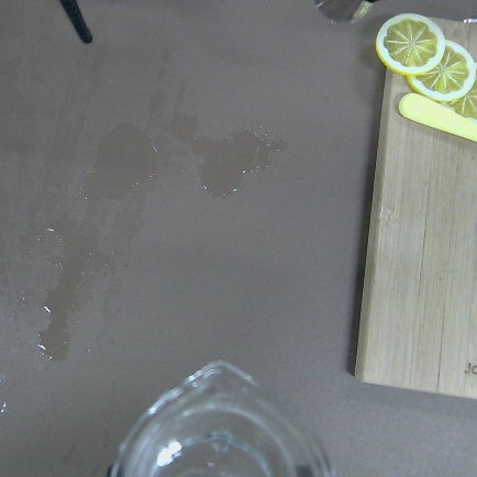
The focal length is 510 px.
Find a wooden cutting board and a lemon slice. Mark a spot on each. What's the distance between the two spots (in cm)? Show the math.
Wooden cutting board: pixel (439, 320), depth ≈ 42.9 cm
Lemon slice: pixel (410, 43), depth ≈ 45.1 cm
Difference across the image ≈ 24.2 cm
Depth difference = 45.1 - 42.9 = 2.2 cm
Total distance = √(difference across the image² + depth difference²) = √(24.2² + 2.2²) = 24.3 cm
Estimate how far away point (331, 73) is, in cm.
47.2
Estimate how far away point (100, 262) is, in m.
0.453
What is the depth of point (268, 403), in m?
0.434
